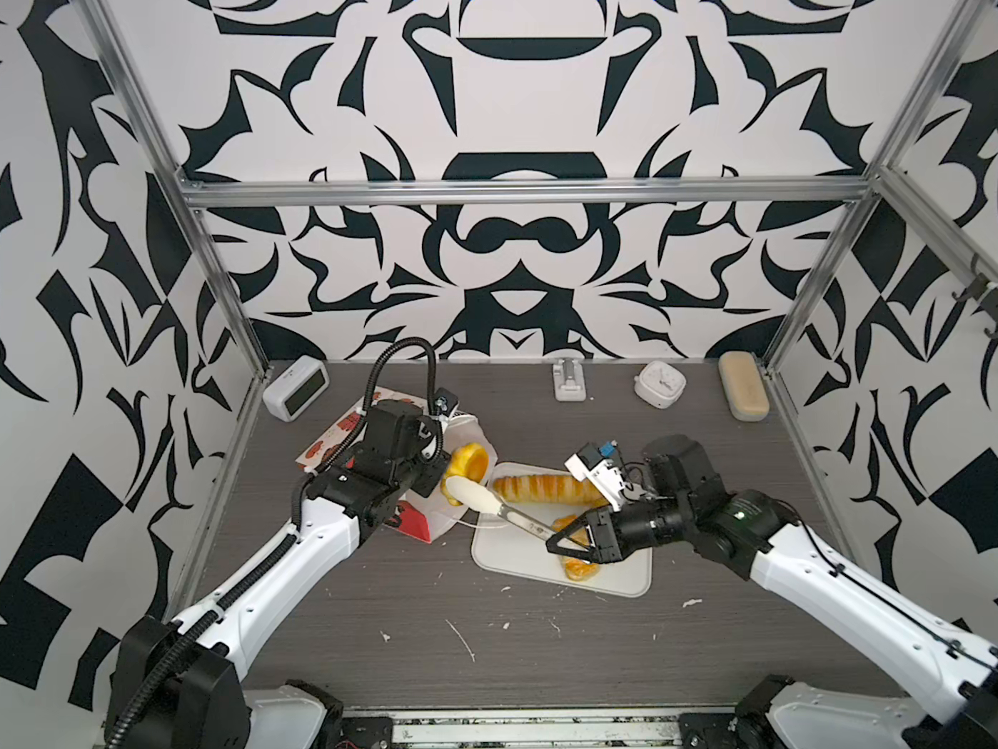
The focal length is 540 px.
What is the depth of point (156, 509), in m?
0.91
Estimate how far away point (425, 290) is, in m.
1.14
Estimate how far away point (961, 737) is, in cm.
40.1
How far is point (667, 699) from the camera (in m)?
0.79
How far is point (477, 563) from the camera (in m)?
0.92
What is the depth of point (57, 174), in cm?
70.5
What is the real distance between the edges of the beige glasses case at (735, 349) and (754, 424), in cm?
18.3
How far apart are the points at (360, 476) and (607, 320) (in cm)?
76.2
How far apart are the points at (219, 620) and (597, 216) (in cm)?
89.1
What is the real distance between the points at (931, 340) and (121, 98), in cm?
128.4
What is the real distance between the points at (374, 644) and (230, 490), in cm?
44.3
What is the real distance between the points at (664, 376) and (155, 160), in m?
1.02
